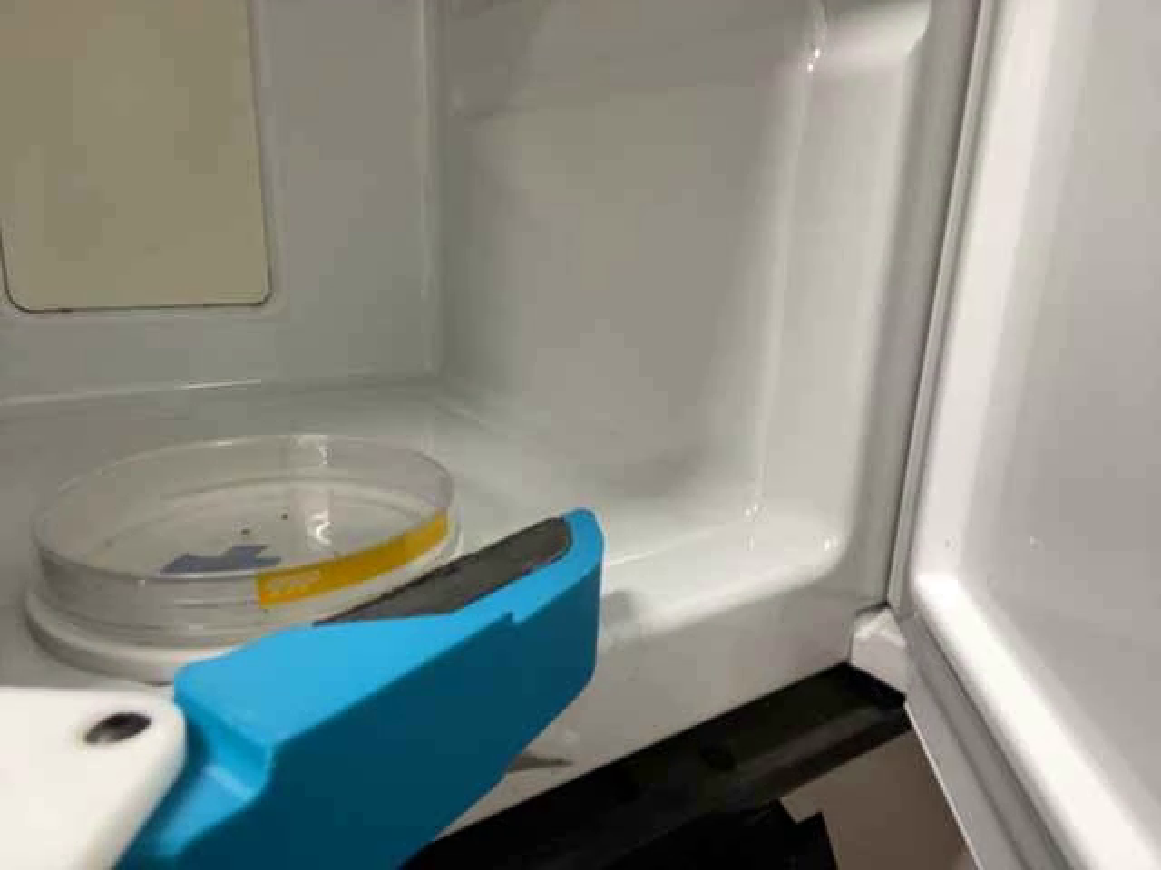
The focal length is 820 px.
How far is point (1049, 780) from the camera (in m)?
0.133
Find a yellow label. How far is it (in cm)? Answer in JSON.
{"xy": [292, 584], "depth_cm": 16.0}
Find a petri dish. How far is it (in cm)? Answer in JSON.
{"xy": [184, 551], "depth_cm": 19.9}
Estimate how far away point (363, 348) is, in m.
0.421
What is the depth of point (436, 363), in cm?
44.3
